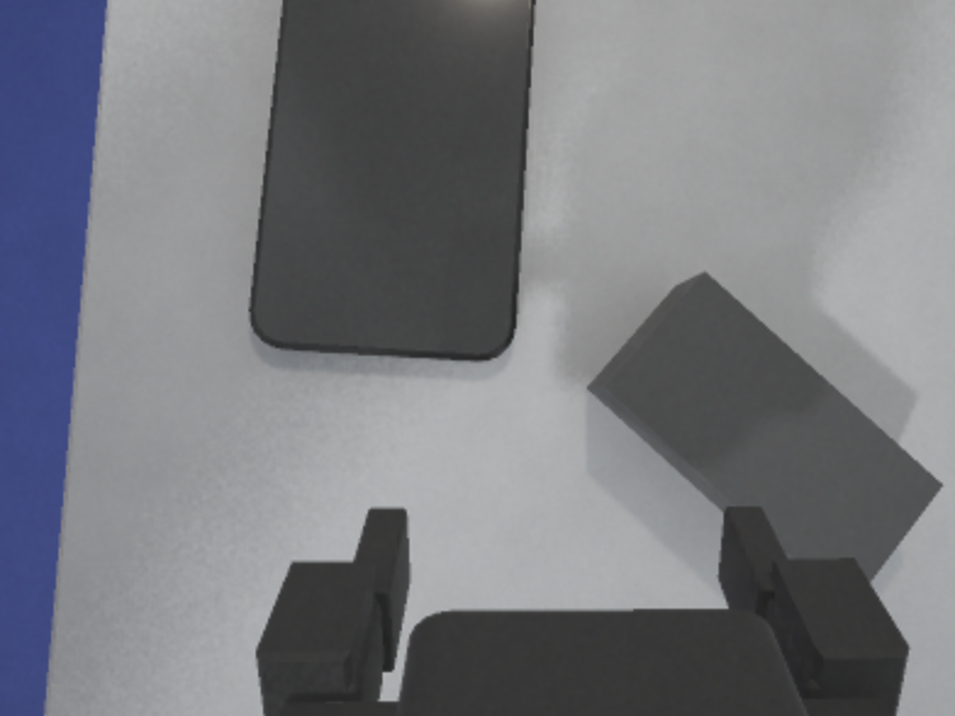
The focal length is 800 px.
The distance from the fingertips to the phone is 13.0 cm.
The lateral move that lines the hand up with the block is 5.4 cm to the right.
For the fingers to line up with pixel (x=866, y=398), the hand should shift 9.4 cm to the right.
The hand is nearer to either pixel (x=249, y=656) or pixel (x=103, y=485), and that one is pixel (x=249, y=656).
